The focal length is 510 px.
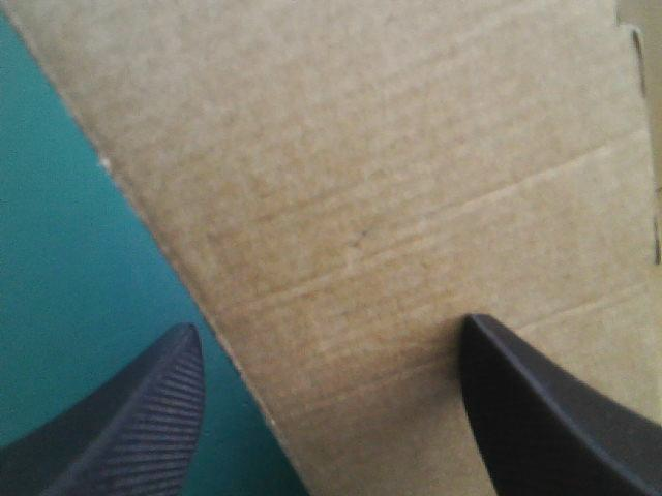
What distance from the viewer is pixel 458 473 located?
14.2 centimetres

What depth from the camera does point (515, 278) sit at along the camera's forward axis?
115 millimetres

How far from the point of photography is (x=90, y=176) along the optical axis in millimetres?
355

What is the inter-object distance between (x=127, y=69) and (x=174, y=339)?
0.05 metres

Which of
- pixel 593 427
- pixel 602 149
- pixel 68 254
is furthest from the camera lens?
pixel 68 254

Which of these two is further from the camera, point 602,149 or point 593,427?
point 602,149

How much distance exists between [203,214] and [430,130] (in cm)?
4.7

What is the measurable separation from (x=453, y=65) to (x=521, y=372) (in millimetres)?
56

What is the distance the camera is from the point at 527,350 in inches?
3.83

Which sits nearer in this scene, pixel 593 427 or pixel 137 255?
pixel 593 427

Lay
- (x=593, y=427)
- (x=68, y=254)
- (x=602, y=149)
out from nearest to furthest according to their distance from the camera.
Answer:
(x=593, y=427) < (x=602, y=149) < (x=68, y=254)

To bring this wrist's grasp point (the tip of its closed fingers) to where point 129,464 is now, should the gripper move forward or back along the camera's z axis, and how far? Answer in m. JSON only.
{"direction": "back", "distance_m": 0.040}

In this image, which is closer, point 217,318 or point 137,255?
point 217,318

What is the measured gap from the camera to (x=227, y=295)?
0.11 metres

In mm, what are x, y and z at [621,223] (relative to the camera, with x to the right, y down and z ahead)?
(64, 0, 112)

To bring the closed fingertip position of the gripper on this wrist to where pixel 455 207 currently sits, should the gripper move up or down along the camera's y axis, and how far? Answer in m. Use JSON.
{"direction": "up", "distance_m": 0.035}

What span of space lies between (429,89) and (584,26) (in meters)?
0.03

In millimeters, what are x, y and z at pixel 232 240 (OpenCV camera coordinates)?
(-19, 4, 103)

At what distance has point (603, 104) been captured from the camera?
0.10 m

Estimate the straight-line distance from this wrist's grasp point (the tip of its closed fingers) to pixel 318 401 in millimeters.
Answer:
13

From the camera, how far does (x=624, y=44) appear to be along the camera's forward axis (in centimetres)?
9.6

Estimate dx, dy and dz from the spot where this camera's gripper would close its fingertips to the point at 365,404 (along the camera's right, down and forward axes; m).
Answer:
(0.008, 0.013, 0.006)

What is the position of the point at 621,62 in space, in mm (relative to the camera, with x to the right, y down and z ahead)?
(55, -30, 97)

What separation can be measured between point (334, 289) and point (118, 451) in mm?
51

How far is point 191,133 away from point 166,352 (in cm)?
4.2

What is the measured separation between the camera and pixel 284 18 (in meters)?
0.09

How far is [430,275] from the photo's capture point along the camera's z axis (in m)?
0.11
